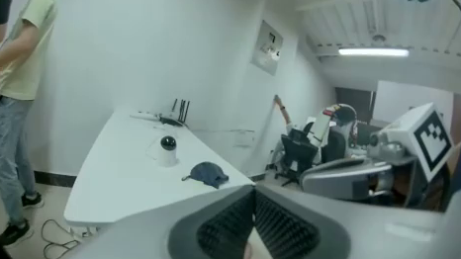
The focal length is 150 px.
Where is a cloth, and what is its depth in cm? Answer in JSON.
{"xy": [207, 174], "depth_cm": 47.4}
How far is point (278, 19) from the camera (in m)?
1.79
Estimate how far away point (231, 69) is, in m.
1.68
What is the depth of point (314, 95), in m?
3.33
